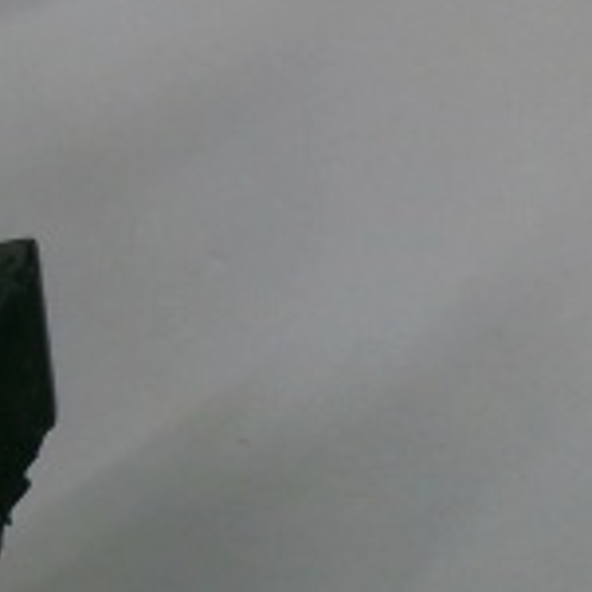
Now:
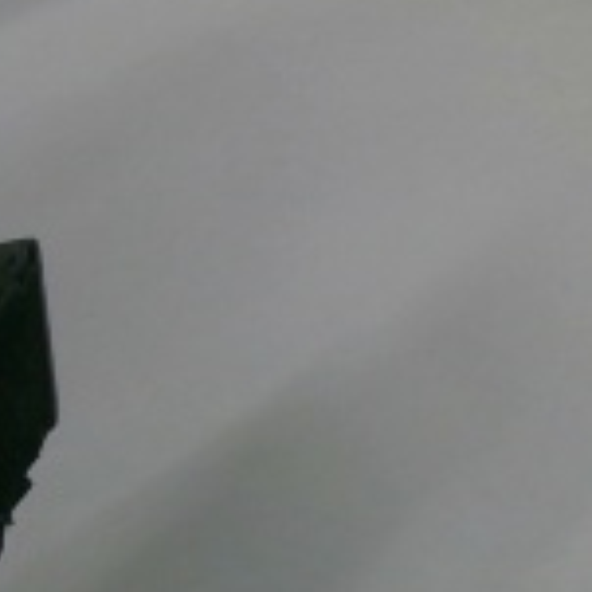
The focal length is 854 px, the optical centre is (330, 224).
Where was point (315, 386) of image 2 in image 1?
[530, 274]
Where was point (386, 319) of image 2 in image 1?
[589, 217]
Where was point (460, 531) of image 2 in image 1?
out of view
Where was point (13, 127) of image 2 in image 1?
[212, 36]
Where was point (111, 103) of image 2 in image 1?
[302, 19]
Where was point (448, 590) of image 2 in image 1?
out of view
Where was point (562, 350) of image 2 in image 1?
out of view
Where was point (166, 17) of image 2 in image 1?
out of view
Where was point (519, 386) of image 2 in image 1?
out of view
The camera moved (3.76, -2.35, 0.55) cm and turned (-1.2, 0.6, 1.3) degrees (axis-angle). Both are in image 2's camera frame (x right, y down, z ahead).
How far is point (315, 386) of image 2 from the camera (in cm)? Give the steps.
In image 1: (530, 274)
Lens distortion: small
Without the rotation = (530, 274) rotated by (1.2, -0.6, -1.3) degrees = (521, 252)
Disparity in x = 521 - 315 = 206 px
Pixels from centre = 521 - 330 = 191 px
Depth = (focal length × move right - pixels from centre × move ahead) / disparity = (854 × 3.76 - 191 × 0.55) / 206 = (3211.04 - 105.05) / 206 = 3105.99 / 206 = 15.1 cm
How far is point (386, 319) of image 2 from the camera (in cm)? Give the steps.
In image 1: (589, 217)
Lens distortion: small
Without the rotation = (589, 217) rotated by (1.2, -0.6, -1.3) degrees = (579, 193)
Disparity in x = 579 - 386 = 193 px
Pixels from centre = 579 - 330 = 249 px
Depth = (focal length × move right - pixels from centre × move ahead) / disparity = (854 × 3.76 - 249 × 0.55) / 193 = (3211.04 - 136.95) / 193 = 3074.09 / 193 = 15.9 cm
